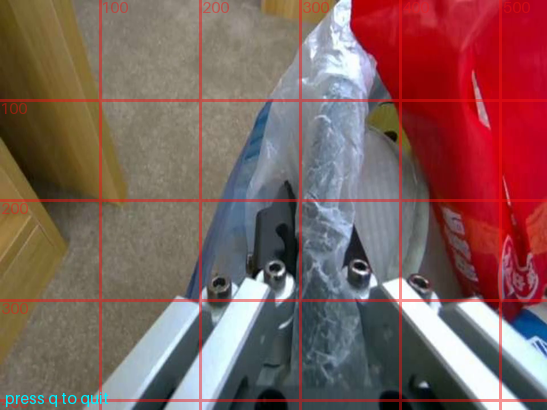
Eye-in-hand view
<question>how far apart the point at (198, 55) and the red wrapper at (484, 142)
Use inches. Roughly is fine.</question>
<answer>~30 inches</answer>
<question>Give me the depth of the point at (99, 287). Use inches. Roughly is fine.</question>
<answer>17 inches or so.</answer>
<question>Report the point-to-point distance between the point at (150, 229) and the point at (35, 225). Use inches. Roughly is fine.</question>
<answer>Just about 6 inches.</answer>
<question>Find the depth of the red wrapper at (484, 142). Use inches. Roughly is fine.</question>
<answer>Its depth is about 4 inches.</answer>
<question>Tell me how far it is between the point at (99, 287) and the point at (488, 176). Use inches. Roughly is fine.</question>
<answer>roughly 20 inches</answer>
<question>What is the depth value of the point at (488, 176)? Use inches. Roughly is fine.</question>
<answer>The camera is 5 inches from the point at (488, 176).</answer>
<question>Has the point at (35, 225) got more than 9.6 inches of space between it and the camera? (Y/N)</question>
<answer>Y</answer>
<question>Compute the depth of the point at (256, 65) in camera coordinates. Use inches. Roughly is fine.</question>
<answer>Looks like 31 inches.</answer>
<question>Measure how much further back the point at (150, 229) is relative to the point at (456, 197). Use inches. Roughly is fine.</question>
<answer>It's 15 inches deeper.</answer>
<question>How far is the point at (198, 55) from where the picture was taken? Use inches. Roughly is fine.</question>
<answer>It's roughly 30 inches from the lens.</answer>
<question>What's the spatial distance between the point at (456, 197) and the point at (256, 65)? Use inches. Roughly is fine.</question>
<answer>Just about 29 inches.</answer>
